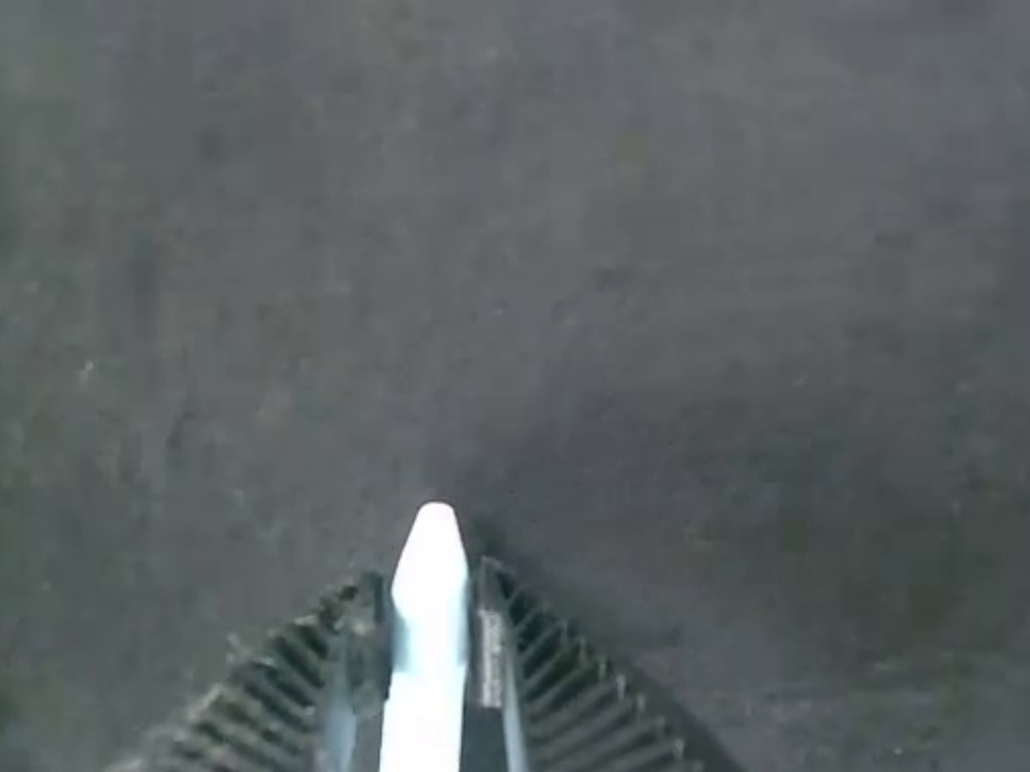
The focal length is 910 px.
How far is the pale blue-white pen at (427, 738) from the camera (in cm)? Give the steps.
Real span ≈ 1.1 cm
Edges: (383, 736), (460, 741)
Span in pixels = √((460 − 383)² + (741 − 736)²) = 77 px
Depth = focal length × real span / span in pixels = 910 × 1.1 / 77 = 13.0 cm
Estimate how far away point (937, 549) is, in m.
0.14
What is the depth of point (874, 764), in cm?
14.9
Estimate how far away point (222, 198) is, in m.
0.12
